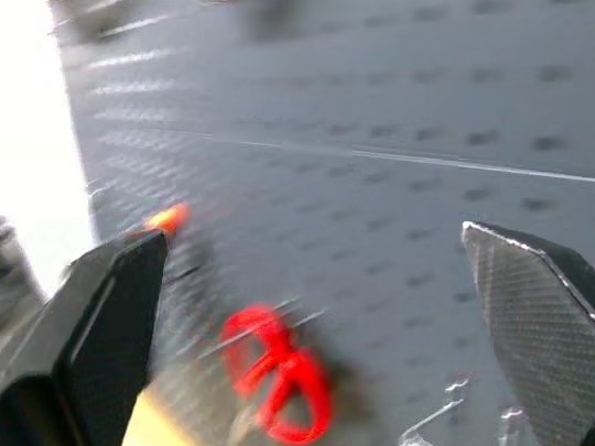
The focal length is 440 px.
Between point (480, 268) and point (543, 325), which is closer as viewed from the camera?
point (543, 325)

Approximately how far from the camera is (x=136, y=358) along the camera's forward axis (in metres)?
0.077

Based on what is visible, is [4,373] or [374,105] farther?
[374,105]

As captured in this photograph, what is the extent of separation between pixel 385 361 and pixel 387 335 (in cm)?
1.8

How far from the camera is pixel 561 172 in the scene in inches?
6.17

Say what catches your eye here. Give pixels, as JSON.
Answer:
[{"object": "red-handled scissors", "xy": [280, 371]}]

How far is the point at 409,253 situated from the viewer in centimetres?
21.7

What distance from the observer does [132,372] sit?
76 millimetres

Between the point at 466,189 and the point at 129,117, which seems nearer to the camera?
the point at 466,189

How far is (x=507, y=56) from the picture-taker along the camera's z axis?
0.156m

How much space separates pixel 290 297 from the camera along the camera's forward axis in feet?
0.955

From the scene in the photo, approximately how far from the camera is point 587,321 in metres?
0.066

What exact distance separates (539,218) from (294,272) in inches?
5.97

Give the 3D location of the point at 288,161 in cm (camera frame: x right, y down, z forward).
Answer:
(-0.6, -3.6, 25.5)

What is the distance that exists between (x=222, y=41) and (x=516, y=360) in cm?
23.8

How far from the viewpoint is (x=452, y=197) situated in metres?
0.191

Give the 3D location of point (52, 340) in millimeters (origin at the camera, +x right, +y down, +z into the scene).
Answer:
(-34, 17, 59)

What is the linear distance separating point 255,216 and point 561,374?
0.234 metres
